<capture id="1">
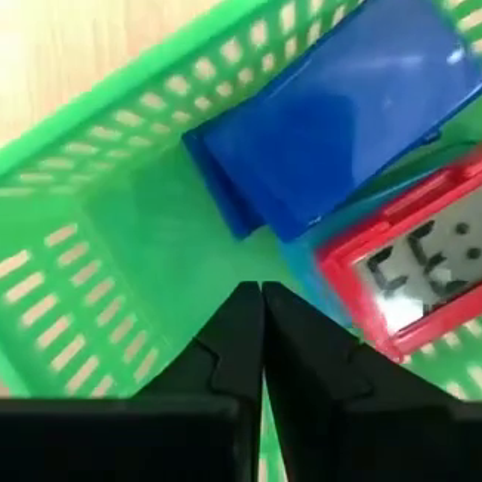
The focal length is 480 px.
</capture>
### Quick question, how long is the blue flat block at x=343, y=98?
6.9 cm

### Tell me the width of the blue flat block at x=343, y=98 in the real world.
3.3 cm

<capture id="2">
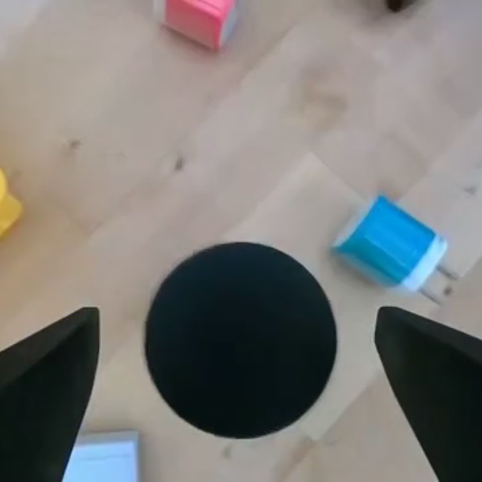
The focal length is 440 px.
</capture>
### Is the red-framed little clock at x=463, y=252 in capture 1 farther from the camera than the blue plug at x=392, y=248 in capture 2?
no

